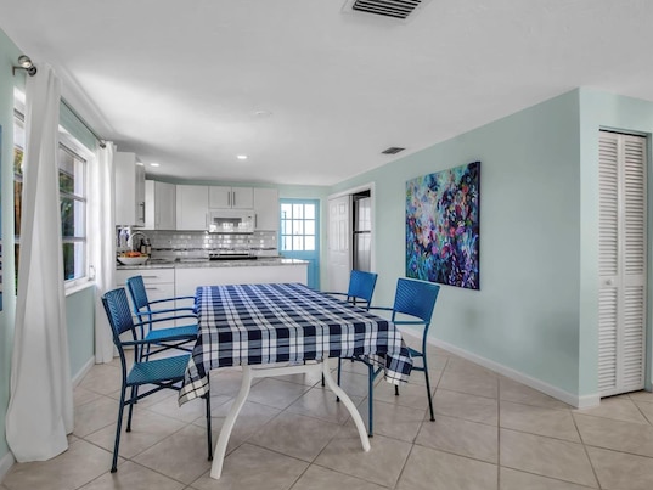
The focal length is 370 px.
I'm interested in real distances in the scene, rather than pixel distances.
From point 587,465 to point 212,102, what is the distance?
3333mm

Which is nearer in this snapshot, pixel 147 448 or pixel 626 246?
pixel 147 448

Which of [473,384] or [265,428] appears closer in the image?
[265,428]

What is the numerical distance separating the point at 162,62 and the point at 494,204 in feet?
9.38

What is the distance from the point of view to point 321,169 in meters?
5.69

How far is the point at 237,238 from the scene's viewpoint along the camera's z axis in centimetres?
685

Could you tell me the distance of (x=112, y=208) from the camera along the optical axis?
359 centimetres

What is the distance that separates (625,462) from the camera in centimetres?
206

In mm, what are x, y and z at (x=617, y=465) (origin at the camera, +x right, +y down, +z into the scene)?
(1529, 1162, 2040)

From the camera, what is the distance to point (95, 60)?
2163 millimetres

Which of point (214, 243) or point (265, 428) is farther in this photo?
point (214, 243)

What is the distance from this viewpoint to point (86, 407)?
257 centimetres

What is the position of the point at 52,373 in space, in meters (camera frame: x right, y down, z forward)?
(-1.53, 0.72, 2.01)

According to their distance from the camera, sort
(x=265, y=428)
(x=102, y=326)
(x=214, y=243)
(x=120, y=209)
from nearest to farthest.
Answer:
(x=265, y=428) < (x=102, y=326) < (x=120, y=209) < (x=214, y=243)

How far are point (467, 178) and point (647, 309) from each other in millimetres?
1729

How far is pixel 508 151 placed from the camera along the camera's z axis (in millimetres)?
3263

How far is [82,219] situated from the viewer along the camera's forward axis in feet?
11.2

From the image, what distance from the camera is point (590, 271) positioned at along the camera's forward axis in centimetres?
272

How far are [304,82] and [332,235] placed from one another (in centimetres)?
460

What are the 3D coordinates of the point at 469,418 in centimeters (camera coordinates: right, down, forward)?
(95, 116, 252)

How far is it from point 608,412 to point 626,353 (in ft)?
1.89

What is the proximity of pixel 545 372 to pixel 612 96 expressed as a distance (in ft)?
6.90

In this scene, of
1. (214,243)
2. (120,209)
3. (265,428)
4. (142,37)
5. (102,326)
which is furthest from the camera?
(214,243)
